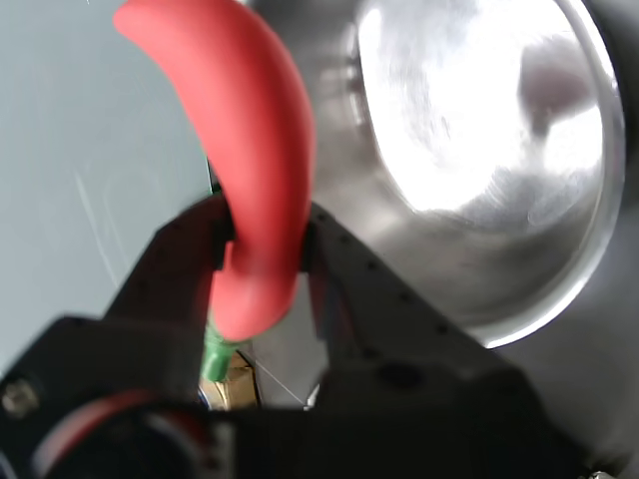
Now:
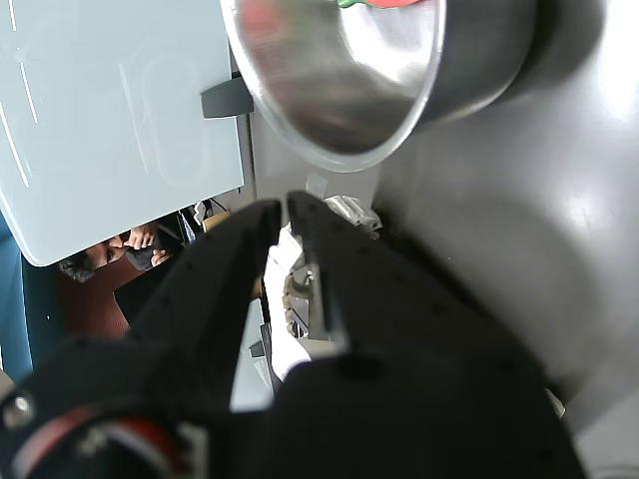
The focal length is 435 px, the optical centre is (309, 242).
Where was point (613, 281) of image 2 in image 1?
out of view
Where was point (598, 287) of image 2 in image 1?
out of view
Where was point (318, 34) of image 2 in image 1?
[349, 158]
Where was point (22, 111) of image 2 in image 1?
out of view
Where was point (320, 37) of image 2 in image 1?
[353, 162]
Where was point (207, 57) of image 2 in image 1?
[187, 172]
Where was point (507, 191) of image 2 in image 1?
[571, 314]
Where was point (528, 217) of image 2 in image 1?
[592, 335]
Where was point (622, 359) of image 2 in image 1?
out of view
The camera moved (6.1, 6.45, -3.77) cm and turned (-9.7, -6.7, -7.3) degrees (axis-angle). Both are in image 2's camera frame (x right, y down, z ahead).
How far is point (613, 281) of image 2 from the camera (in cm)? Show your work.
Same point in image 1: out of view, so can't triangulate
Depth: about 19.6 cm
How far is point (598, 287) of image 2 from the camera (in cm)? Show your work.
Same point in image 1: out of view, so can't triangulate
Depth: about 20.8 cm
